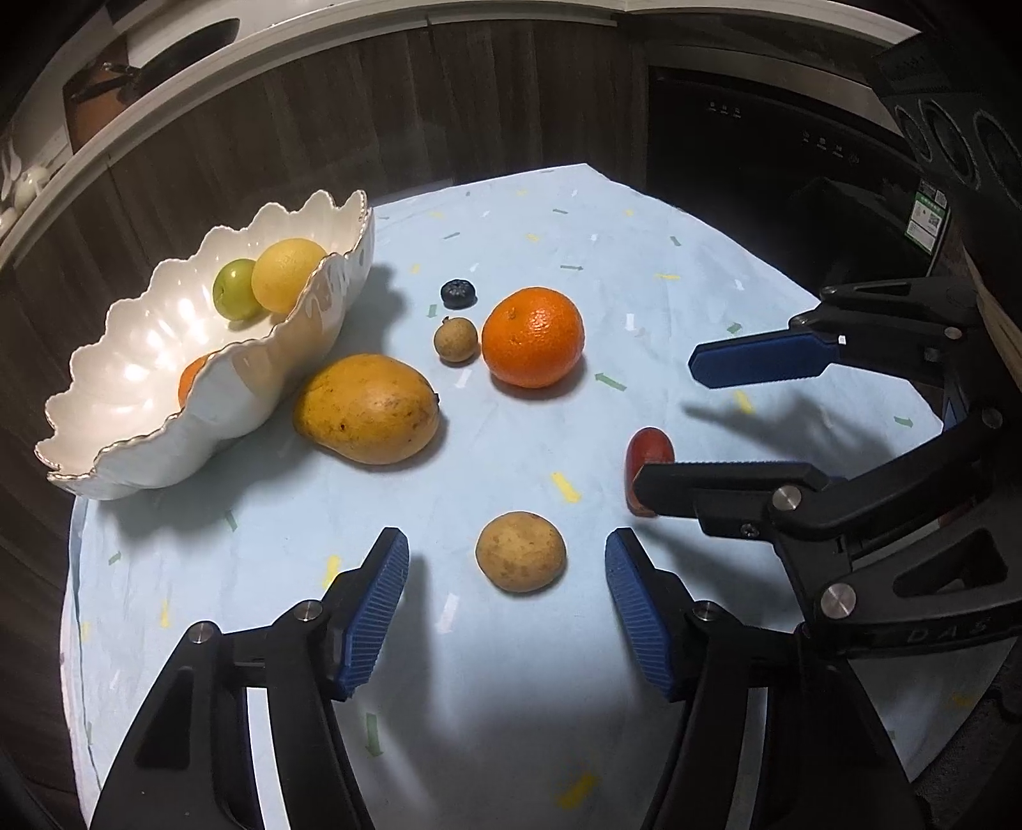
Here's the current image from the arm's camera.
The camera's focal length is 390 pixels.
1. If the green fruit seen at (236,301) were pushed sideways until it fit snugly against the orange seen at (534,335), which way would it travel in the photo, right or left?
right
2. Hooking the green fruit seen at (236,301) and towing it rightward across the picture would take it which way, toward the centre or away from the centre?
toward the centre
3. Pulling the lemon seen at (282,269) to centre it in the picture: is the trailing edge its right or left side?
left
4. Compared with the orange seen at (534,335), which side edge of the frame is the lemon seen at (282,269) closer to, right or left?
left
